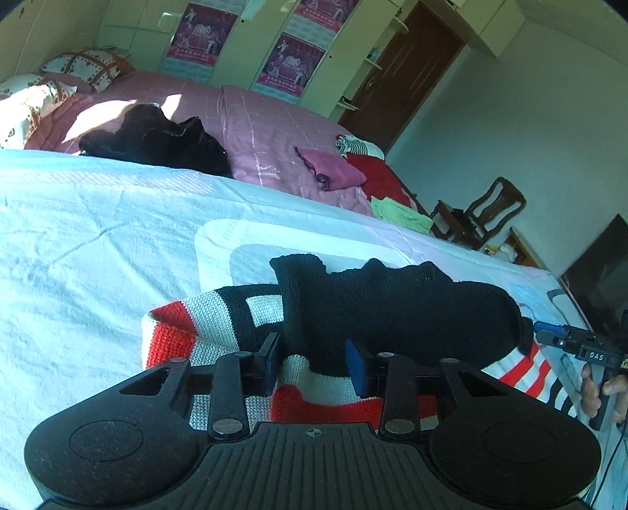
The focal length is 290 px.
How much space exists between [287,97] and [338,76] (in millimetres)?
465

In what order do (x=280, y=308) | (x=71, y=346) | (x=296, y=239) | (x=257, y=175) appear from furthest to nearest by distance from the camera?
(x=257, y=175), (x=296, y=239), (x=280, y=308), (x=71, y=346)

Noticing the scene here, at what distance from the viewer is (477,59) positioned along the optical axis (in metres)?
2.272

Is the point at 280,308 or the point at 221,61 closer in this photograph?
the point at 280,308

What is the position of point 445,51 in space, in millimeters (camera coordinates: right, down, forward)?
(1470, -2477, 2346)

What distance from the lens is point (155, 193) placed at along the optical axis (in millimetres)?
201

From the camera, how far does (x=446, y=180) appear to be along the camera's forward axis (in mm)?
2737

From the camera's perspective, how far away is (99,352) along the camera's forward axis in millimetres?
114

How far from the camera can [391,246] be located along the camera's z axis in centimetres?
32.5

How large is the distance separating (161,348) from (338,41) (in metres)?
2.500

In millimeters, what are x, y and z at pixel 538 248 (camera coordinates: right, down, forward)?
(1857, -198, 1907)

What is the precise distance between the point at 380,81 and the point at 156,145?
9.390ft

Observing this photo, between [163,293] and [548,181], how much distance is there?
2.776 m

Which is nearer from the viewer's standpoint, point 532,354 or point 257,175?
point 532,354

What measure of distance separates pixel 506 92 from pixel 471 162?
2.960 ft

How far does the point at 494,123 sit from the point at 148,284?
3160 millimetres

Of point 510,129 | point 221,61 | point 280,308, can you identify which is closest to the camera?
point 280,308

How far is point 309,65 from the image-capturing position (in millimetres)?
1899

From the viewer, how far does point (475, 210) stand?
2.402m

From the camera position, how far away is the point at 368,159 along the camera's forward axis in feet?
4.146

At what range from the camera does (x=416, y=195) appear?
10.135 feet

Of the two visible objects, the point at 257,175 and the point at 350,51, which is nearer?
the point at 257,175

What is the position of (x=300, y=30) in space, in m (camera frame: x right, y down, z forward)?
(-0.108, -1.801, 1.631)
